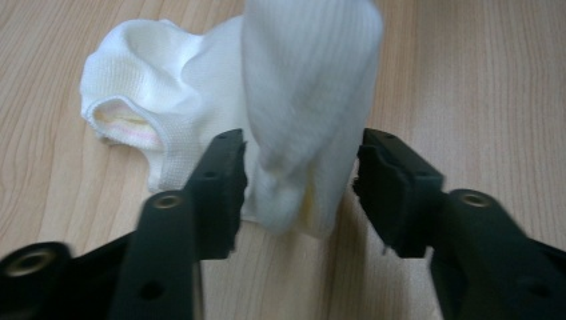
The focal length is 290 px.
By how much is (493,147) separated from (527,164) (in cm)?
1.4

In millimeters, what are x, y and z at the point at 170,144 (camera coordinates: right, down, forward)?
(-42, -6, 108)

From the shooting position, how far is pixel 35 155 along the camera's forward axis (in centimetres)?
14.7

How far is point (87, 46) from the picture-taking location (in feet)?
0.559

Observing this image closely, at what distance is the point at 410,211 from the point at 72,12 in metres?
0.226

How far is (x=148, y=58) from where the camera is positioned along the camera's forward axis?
136 millimetres

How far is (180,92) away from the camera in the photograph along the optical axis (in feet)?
0.409

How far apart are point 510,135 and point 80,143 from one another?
7.94 inches

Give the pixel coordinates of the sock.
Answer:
(307,100)

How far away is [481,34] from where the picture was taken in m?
0.142

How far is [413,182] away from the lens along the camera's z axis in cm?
6.7

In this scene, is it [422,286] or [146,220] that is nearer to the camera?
[146,220]

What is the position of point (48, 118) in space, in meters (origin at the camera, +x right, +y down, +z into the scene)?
(-0.126, -0.023, 0.155)

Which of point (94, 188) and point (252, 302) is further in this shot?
point (94, 188)

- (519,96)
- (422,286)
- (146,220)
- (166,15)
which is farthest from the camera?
(166,15)

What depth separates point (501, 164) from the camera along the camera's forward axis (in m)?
0.119

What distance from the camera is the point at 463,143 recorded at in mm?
124

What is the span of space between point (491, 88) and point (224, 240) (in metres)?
0.135
